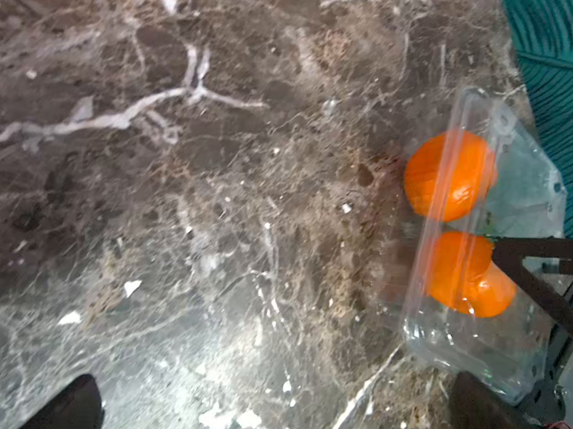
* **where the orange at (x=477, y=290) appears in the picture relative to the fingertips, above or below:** Above.
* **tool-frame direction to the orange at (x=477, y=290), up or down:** Down.
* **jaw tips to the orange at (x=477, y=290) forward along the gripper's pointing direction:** 11 cm.
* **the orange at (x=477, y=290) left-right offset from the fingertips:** Right 13 cm.
